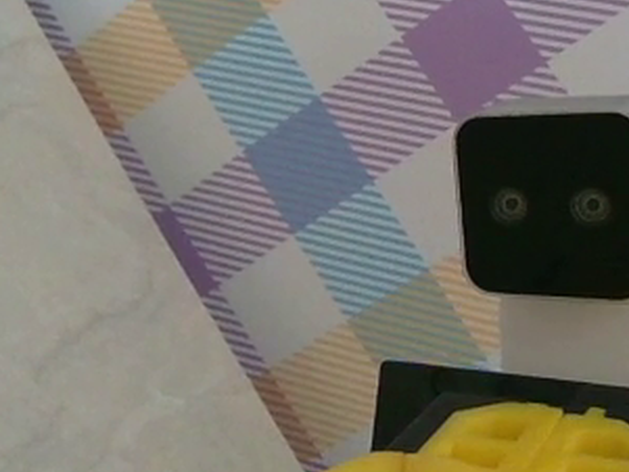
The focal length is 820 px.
point column 118, row 163 depth from viewpoint: 712 mm
point column 625, row 393 compared to point column 103, row 195, nearer: point column 625, row 393
distance camera to point column 243, row 61: 733 mm
